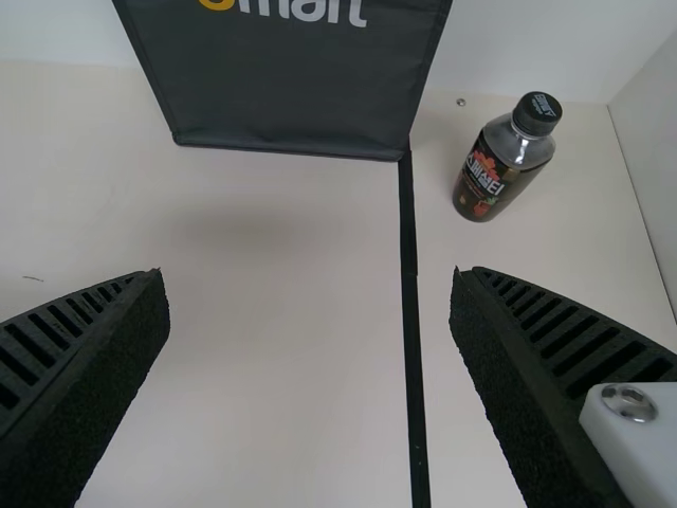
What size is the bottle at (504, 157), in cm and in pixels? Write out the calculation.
Physical span ≈ 16.4 cm
Edge pixels: (457, 210), (556, 100)
Span in pixels = √((556 - 457)² + (210 - 100)²) = 148 px
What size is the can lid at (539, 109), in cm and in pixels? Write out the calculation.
Physical span ≈ 3.9 cm
Edge pixels: (524, 131), (549, 96)
Span in pixels = √((549 - 524)² + (131 - 96)²) = 43 px
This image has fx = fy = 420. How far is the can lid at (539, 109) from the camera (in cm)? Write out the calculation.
Distance from the camera = focal length · physical span / span in pixels = 420 · 3.9 / 43 = 38.1 cm
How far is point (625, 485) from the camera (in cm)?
5.4
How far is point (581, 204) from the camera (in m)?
0.530
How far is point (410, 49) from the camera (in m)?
0.396
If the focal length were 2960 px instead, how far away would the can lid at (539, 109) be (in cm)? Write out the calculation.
Distance from the camera = focal length · physical span / span in pixels = 2960 · 3.9 / 43 = 268.5 cm
